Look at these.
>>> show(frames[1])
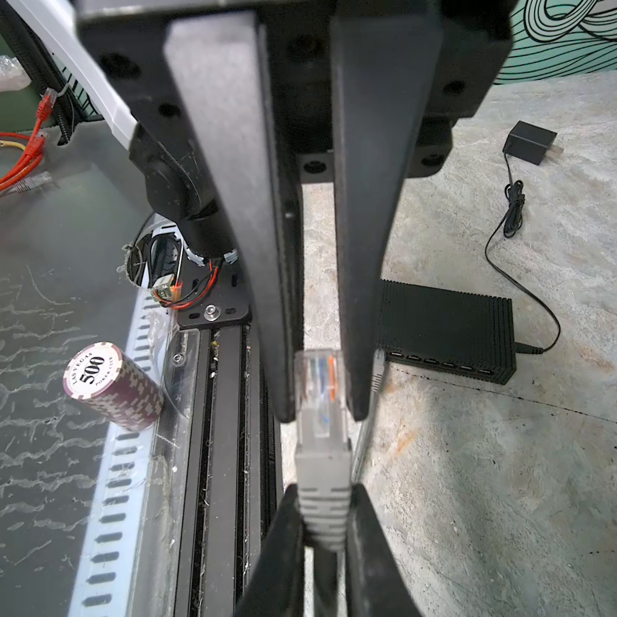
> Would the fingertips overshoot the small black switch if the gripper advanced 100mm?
No.
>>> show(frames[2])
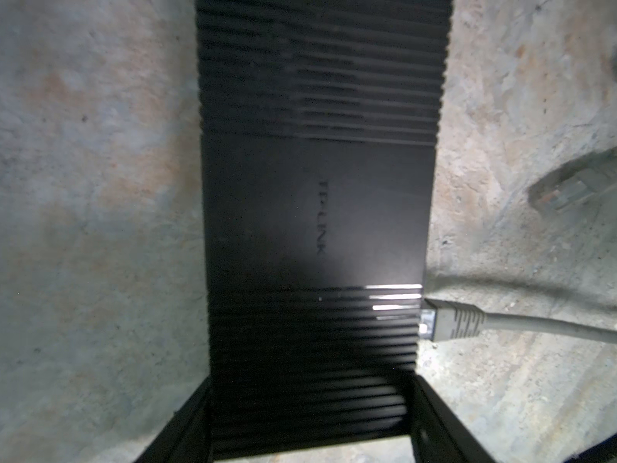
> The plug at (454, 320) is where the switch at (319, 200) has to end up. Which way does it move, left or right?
Right.
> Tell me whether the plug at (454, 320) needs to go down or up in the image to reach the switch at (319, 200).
Up.
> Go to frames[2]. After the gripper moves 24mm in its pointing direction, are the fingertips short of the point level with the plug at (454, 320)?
No.
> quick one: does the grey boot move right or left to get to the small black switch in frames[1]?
Right.
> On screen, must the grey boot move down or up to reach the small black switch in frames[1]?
Up.
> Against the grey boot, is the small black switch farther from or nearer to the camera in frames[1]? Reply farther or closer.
Farther.
